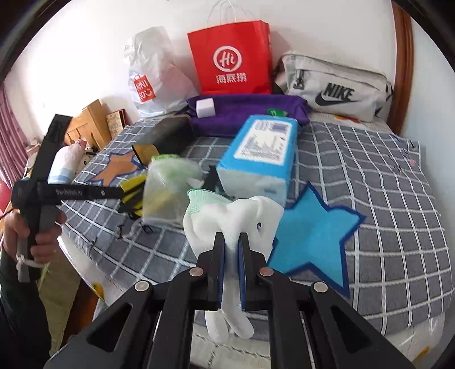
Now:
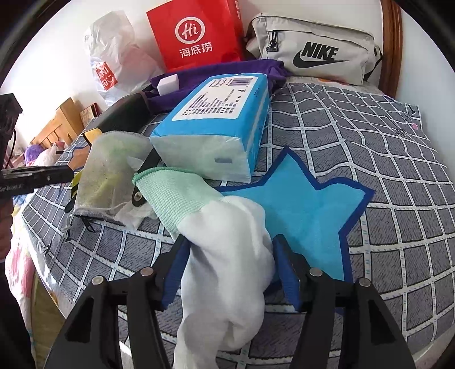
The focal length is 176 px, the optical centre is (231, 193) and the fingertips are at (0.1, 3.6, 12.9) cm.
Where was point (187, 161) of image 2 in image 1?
[245, 189]
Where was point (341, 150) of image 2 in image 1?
[346, 187]
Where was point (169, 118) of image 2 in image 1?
[231, 154]
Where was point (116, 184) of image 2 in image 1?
[178, 201]
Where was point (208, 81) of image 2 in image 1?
[252, 121]
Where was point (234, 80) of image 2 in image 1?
[274, 125]
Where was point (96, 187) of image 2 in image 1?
[161, 200]
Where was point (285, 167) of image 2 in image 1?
[307, 198]
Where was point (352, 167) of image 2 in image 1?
[353, 199]
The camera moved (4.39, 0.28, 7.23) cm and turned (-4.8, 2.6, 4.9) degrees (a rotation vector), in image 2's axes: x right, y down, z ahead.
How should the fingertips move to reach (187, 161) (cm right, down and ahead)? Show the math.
Same point in image 1: (245, 189)
Lens distortion: small
Without the rotation = (245, 189) rotated by (4.8, -2.6, -4.9) degrees = (236, 173)
Shift in x = 236 - 187 = 49 px
Pixels from centre = 236 - 231 = 5 px
Depth = (focal length * move right - pixels from centre * move ahead) / shift = (176 * 4.39 - 5 * 7.23) / 49 = (772.64 - 36.15) / 49 = 736.49 / 49 = 15.0 cm
Right of the camera ~ -3.9 cm
Down from the camera ~ -2.8 cm
Offset = (right, down, depth) - fingertips = (-3.9, -2.8, 15.0) - (0.1, 3.6, 12.9) = (-4.0, -6.4, 2.1) cm
Is that point where the fingertips would close? no
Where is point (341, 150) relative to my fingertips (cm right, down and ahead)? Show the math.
Same point in image 1: (346, 187)
Lens distortion: too large to triangulate
Depth ~ 15.1 cm
Right of the camera ~ 11.3 cm
Down from the camera ~ -4.4 cm
Offset = (right, down, depth) - fingertips = (11.3, -4.4, 15.1) - (0.1, 3.6, 12.9) = (11.2, -8.0, 2.2) cm
Is that point where the fingertips would close? no
